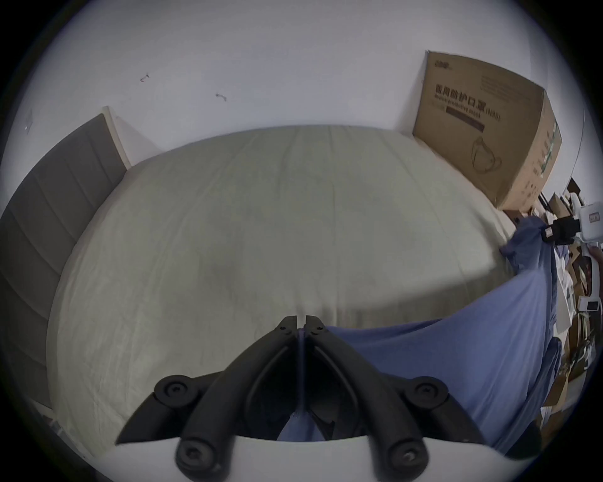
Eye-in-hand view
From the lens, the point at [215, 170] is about 16.1 in away.
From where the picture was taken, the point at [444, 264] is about 8.9 in away.
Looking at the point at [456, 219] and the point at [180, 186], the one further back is the point at [180, 186].
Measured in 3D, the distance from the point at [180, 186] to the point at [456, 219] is 26.1 in.
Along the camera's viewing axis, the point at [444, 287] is 8.0 in out.
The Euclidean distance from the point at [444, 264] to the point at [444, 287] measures 1.7 in.
